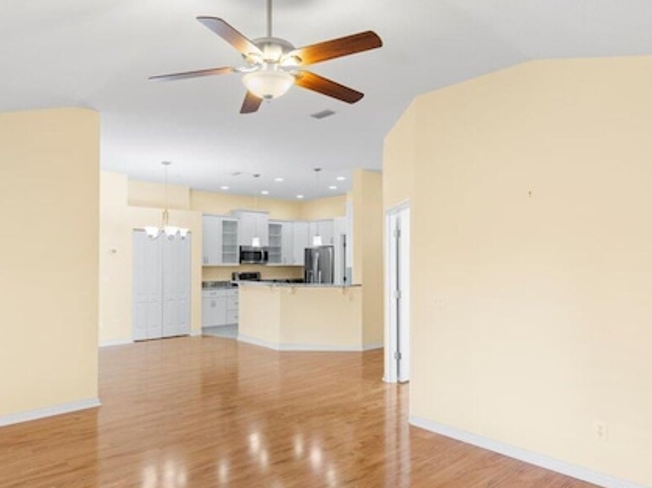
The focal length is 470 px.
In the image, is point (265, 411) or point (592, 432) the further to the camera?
point (265, 411)

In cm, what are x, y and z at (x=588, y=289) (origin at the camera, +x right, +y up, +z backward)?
(175, -31, -338)

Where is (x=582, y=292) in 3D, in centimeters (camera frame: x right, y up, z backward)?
(172, -34, -341)

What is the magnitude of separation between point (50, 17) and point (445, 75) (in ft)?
9.44

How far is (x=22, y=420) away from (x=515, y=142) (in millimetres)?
4814

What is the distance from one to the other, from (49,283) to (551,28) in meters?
4.50

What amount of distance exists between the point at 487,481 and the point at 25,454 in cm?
335

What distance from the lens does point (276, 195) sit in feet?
35.0

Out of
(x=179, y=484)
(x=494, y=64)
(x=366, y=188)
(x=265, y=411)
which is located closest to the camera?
(x=179, y=484)

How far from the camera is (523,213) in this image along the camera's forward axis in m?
3.73

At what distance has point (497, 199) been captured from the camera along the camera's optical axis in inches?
153

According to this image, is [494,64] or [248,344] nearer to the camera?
[494,64]

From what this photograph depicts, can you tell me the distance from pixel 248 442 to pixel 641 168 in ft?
11.1

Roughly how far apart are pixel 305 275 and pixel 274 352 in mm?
3396

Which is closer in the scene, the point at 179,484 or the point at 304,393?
the point at 179,484

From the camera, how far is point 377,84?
4.17 m

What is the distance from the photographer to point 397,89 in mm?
4297

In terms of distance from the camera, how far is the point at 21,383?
13.3 feet

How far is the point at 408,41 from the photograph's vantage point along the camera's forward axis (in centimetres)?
333

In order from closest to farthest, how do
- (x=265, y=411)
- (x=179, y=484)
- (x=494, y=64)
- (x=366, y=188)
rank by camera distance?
(x=179, y=484)
(x=494, y=64)
(x=265, y=411)
(x=366, y=188)

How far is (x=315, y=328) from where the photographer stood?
7.64 m

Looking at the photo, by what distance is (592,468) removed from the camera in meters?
3.33

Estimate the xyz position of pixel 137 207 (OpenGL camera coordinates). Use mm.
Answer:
(-3439, 662, -8334)
